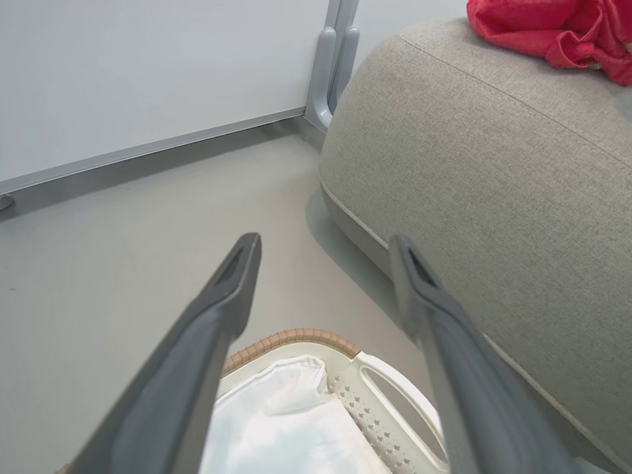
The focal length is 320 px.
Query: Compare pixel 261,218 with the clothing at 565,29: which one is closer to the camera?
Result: The clothing at 565,29.
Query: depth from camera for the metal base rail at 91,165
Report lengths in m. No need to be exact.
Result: 0.46 m.
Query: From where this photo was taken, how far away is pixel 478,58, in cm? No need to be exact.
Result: 30 cm.
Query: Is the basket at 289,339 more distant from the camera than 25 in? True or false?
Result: False.
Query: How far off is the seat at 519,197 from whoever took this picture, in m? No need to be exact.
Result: 0.28 m.
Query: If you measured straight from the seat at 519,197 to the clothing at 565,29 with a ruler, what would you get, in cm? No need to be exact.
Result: 16 cm.
